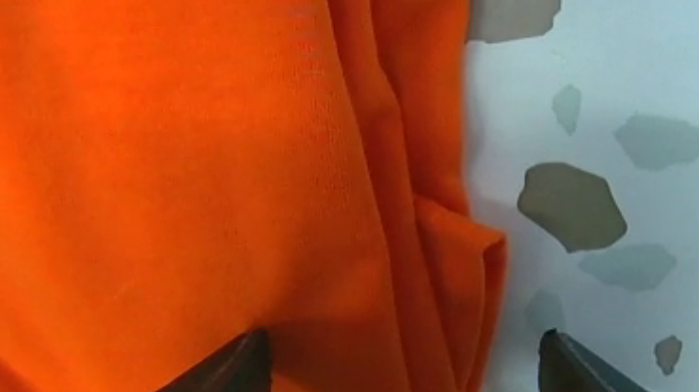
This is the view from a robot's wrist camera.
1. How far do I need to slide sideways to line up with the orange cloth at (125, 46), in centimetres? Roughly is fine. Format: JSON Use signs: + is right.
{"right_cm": -5}
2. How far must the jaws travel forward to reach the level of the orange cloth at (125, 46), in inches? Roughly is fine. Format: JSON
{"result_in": 1}
